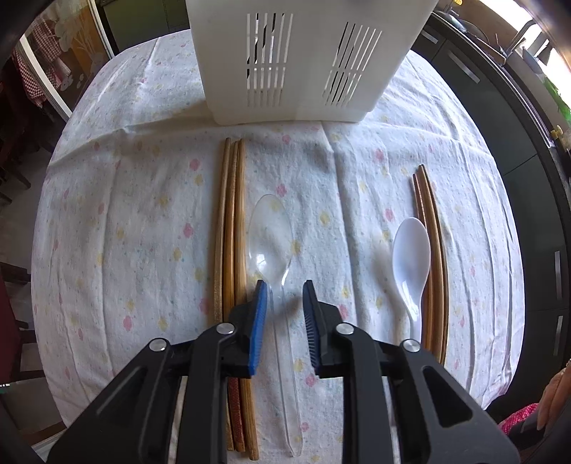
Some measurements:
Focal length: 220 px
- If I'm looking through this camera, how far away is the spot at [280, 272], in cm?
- Maybe 13.5 centimeters.
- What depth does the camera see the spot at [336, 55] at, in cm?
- The camera is 10.0 centimeters from the spot at [336, 55].
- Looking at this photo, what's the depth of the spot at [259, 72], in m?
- That's 0.110 meters.
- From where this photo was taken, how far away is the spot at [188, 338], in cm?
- It's 11.8 centimeters away.
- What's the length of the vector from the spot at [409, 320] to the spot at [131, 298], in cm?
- It's about 19.8 centimeters.
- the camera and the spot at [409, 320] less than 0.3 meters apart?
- yes
